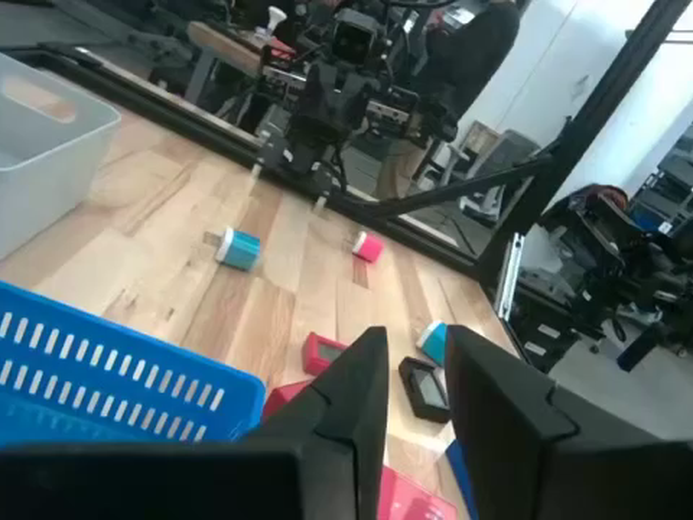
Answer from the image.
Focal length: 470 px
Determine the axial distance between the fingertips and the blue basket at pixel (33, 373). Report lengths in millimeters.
102 mm
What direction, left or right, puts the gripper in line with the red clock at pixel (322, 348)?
left
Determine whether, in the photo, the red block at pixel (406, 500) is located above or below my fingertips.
below
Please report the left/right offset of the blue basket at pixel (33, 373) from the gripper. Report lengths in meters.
left 0.183 m
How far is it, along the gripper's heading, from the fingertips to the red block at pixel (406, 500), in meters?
0.119 m
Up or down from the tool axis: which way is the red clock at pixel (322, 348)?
down
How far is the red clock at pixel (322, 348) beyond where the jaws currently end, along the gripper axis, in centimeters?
24.8 cm
